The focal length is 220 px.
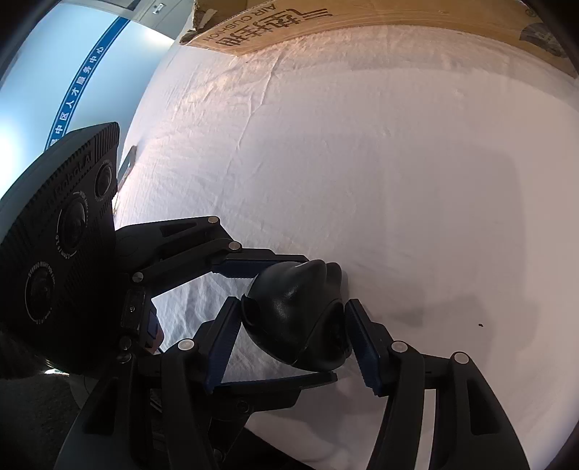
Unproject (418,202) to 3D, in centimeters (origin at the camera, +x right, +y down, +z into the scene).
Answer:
(7.3, -2.4, 11.2)

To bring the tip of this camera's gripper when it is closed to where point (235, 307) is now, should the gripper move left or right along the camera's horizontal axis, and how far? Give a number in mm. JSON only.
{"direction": "left", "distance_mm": 27}

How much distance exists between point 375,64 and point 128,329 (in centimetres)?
22.8

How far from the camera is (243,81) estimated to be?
203 millimetres

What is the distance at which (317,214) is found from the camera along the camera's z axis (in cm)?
14.7

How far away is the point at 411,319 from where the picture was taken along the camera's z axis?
109mm

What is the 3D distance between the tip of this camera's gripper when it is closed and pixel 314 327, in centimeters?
3.7

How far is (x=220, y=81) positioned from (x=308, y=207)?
234mm

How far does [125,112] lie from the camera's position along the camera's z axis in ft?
3.24

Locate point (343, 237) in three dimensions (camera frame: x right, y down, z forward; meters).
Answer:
(0.033, -0.004, 0.136)

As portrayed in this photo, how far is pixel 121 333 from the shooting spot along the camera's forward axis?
7.2 cm

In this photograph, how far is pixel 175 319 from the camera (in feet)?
0.79

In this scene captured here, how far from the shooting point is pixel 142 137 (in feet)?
1.28

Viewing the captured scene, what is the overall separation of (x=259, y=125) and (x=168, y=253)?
137 mm

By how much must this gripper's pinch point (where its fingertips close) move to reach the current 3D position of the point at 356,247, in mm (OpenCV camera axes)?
(38, -35, 2)

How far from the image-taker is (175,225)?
0.418ft

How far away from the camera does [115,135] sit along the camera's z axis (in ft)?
0.20

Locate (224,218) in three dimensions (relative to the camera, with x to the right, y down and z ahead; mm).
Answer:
(-60, -23, 196)

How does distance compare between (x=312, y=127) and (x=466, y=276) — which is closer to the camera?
(x=466, y=276)

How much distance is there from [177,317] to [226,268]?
0.17 m

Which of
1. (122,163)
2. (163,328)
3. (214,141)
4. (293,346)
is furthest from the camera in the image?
(122,163)

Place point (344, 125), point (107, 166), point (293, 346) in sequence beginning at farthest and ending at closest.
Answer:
point (344, 125) → point (293, 346) → point (107, 166)

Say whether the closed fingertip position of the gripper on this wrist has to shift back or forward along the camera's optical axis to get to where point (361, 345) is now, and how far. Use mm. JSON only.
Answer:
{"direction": "back", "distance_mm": 46}

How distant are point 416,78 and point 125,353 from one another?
22.7 cm

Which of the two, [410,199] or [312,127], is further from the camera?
[312,127]

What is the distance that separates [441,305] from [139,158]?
53.8 cm

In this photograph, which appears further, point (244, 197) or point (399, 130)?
point (244, 197)
